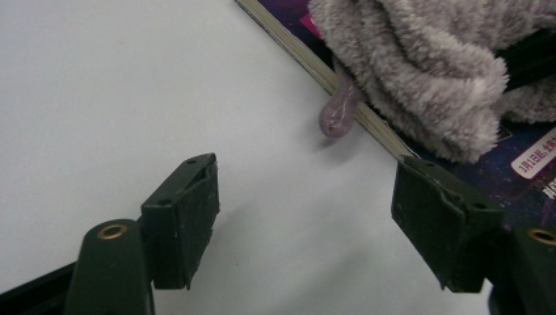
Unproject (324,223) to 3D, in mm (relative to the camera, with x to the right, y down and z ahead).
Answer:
(19, 27, 115)

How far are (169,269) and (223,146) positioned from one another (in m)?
0.072

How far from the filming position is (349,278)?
104 mm

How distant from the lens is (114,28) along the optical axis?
0.174m

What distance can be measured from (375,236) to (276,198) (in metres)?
0.043

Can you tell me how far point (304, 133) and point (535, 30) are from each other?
10.6 centimetres

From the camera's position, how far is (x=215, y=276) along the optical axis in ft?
0.327

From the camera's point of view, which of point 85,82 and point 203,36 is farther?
point 203,36

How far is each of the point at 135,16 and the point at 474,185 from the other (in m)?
0.215

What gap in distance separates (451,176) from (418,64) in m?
0.051

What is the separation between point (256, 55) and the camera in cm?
17.3

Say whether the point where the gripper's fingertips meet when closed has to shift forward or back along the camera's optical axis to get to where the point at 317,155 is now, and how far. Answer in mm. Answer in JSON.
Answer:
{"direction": "forward", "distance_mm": 21}

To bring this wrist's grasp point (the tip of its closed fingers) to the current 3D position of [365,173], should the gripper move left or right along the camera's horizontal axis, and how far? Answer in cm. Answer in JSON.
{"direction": "right", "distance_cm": 3.1}

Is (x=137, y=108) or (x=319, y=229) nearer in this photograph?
(x=319, y=229)

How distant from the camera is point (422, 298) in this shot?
0.103 metres

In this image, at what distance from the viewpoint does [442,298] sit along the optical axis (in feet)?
0.340

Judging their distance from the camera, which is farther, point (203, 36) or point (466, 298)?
point (203, 36)

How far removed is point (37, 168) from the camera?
11.5 centimetres

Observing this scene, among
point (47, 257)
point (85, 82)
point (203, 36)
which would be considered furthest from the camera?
point (203, 36)

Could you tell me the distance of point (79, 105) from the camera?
13.6cm

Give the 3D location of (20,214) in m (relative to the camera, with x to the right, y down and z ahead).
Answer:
(-0.095, 0.021, 0.104)

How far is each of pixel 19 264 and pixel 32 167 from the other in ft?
0.132

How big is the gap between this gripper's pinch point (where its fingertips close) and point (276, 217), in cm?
1.9

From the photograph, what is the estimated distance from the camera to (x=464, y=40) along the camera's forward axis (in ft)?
0.376

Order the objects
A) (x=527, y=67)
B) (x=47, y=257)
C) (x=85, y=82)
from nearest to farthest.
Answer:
(x=47, y=257), (x=527, y=67), (x=85, y=82)

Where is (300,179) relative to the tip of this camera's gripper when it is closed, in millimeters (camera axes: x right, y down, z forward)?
(0, 2, 13)

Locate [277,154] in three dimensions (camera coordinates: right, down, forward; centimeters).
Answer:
(0.0, -0.2, 13.2)
